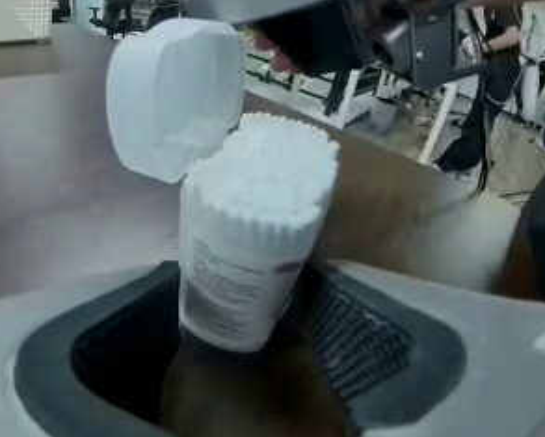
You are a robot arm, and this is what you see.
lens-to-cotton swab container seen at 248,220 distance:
0.082 m
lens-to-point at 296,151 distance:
0.100 m
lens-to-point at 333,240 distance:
0.176 m
